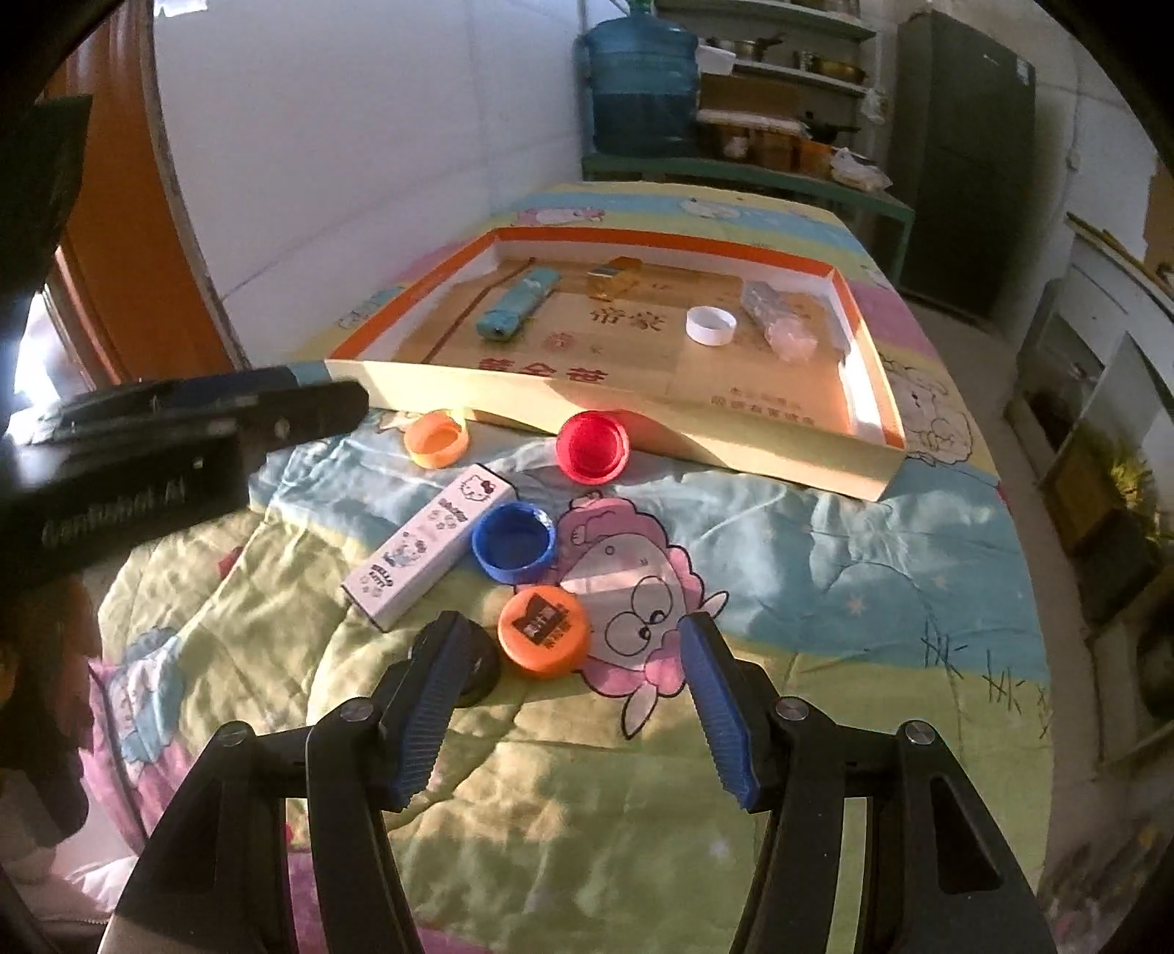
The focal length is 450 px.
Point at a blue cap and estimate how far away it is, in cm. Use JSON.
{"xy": [515, 534], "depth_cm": 17.3}
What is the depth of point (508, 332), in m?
0.260
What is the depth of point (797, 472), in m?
0.180
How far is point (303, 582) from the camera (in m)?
0.167
